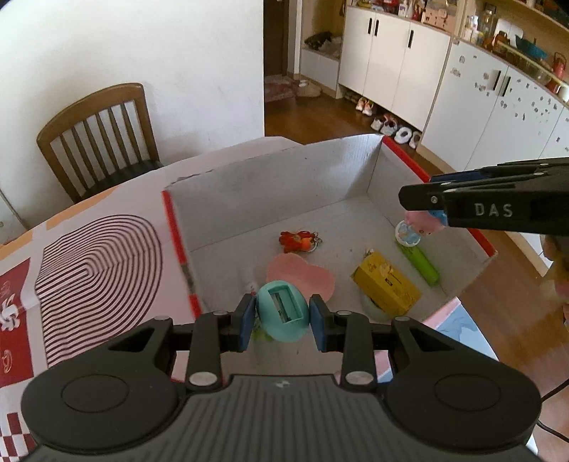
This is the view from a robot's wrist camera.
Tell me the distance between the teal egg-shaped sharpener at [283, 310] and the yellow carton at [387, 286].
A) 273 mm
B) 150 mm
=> B)
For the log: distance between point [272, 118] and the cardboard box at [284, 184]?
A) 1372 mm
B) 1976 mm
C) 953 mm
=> B)
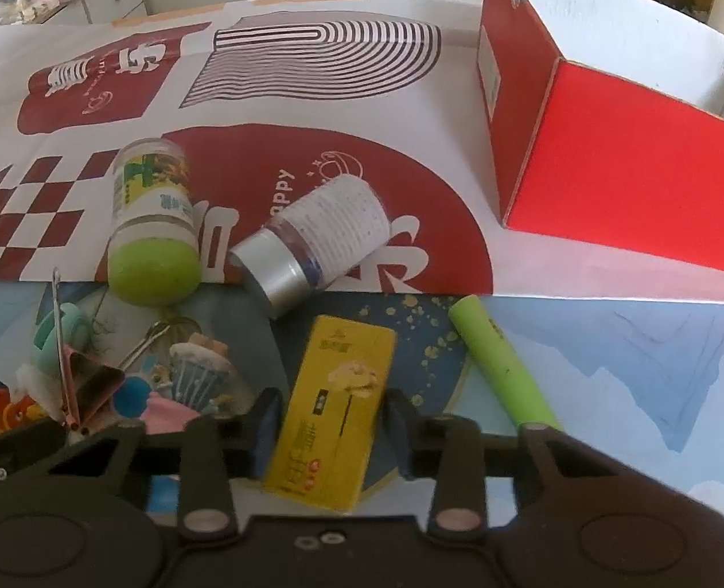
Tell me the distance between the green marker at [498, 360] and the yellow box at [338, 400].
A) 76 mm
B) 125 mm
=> A)
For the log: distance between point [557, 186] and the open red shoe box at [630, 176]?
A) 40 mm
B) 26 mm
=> A)
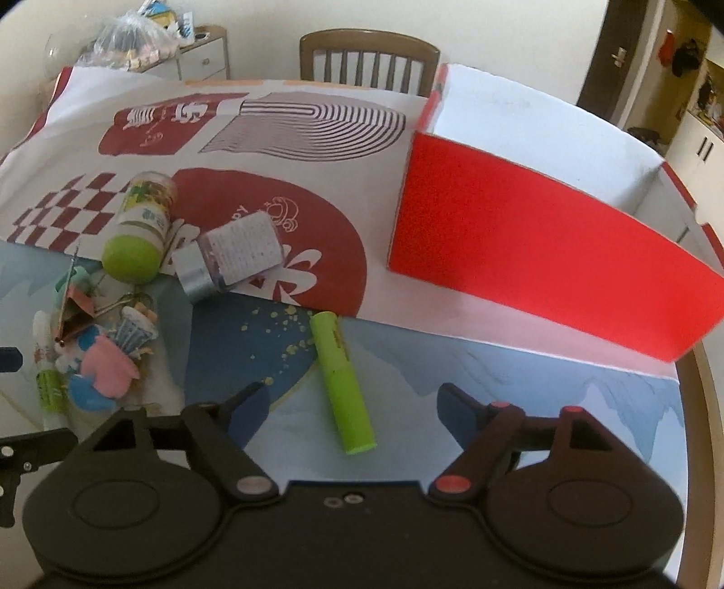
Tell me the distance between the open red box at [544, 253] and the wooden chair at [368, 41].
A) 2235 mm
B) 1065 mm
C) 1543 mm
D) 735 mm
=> B)
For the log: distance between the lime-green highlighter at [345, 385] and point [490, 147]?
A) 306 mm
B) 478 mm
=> A)
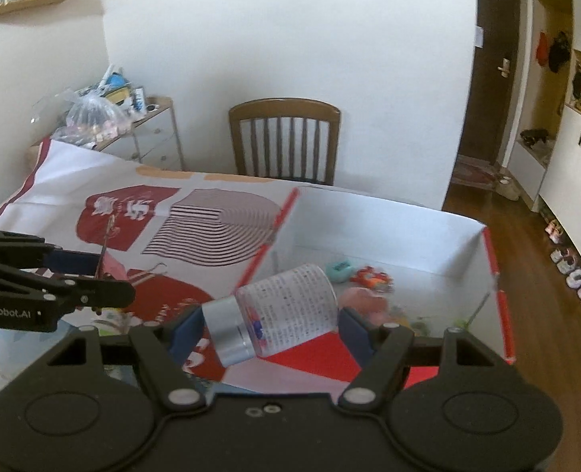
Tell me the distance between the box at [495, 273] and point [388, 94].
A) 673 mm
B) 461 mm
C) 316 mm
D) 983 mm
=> D)
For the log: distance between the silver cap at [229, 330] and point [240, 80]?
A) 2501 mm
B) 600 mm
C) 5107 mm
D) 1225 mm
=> D)
